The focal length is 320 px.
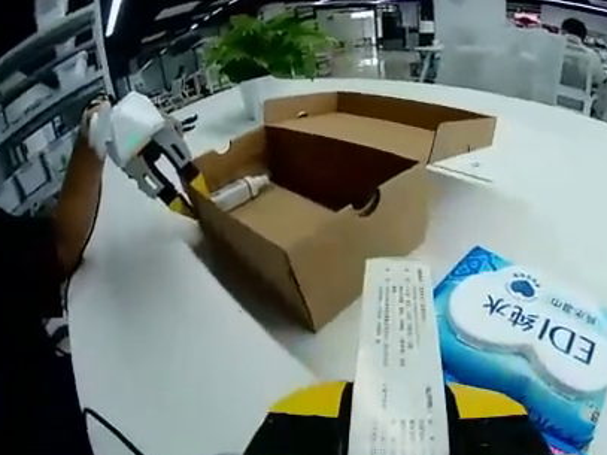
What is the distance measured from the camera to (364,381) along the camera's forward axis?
0.095 meters

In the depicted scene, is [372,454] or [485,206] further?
[485,206]

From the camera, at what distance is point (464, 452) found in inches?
2.21

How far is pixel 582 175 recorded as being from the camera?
13.84 inches

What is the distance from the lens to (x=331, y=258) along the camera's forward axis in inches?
9.26

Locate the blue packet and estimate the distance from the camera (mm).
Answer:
(528, 343), 127 mm

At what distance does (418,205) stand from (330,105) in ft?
1.095

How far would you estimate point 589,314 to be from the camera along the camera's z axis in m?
0.125

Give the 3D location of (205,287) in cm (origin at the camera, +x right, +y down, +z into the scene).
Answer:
(-11.3, 6.4, 33.9)

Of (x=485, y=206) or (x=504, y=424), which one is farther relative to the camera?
(x=485, y=206)

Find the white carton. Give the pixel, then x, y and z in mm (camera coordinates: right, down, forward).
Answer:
[397,403], at (27, 55, 84)

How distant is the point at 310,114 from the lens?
52.7 centimetres

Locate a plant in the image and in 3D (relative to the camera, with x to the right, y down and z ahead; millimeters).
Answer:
(275,41), at (-106, -501, 750)

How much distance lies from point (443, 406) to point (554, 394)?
9.4 centimetres

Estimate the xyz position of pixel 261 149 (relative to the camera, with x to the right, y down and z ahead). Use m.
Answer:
(-0.070, -0.122, 0.490)

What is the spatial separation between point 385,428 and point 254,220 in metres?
0.371

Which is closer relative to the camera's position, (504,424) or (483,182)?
(504,424)

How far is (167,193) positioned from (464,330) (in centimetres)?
38.3

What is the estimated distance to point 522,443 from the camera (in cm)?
5.0

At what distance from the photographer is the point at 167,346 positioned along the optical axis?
0.281 meters
